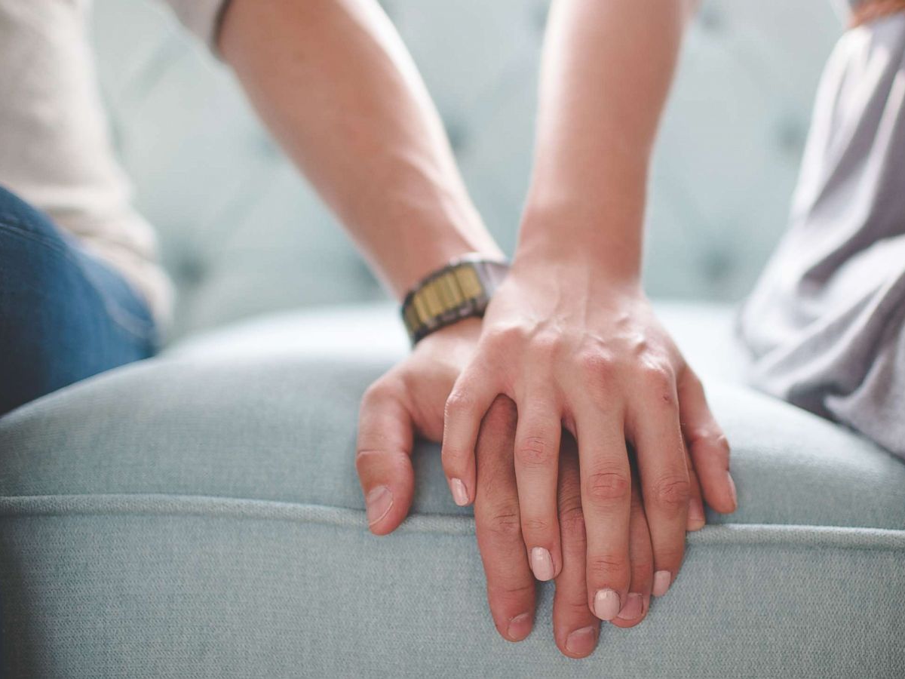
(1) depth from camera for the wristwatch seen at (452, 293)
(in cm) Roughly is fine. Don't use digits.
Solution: forty-two centimetres
